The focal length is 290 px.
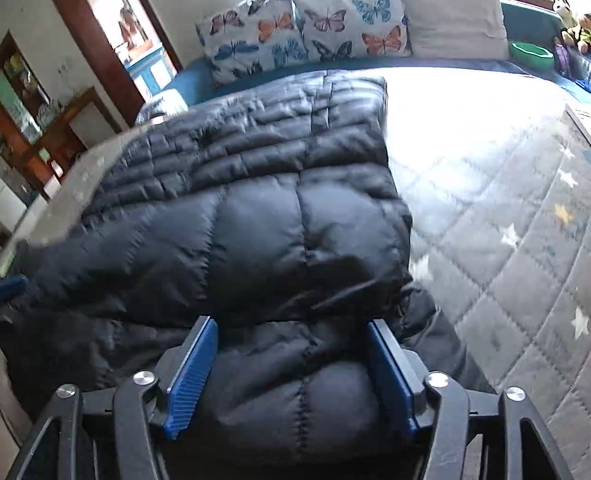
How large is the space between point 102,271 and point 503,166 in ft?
1.020

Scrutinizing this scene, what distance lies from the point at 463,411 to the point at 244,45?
4.976 feet

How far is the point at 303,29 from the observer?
1076mm

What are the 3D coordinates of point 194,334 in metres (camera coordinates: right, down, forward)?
(-0.037, 0.035, 0.098)

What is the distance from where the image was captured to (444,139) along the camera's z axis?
0.233 m

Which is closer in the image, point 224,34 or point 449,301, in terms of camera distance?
point 449,301

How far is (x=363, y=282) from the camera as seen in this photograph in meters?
0.118

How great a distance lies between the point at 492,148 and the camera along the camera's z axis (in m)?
0.204

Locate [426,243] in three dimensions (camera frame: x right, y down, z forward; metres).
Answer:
(0.087, 0.002, 0.177)

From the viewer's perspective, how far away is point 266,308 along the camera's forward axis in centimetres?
12.5

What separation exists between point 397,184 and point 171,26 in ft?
5.884

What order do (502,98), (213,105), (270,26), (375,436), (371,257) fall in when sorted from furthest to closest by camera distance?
(270,26)
(213,105)
(502,98)
(371,257)
(375,436)

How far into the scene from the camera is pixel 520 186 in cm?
17.0

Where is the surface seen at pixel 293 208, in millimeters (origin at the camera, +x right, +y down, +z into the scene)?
(-1, -16, 148)

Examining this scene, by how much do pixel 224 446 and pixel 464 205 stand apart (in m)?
0.209

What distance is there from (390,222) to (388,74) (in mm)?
317

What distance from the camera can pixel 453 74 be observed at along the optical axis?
31.2cm

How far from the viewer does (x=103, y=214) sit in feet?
0.910

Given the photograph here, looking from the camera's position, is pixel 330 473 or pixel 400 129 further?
pixel 400 129

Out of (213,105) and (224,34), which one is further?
(224,34)

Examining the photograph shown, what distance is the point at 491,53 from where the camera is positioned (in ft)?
2.872

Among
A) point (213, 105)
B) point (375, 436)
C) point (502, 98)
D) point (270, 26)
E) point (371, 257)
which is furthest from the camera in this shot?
point (270, 26)

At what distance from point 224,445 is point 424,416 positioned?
0.077m
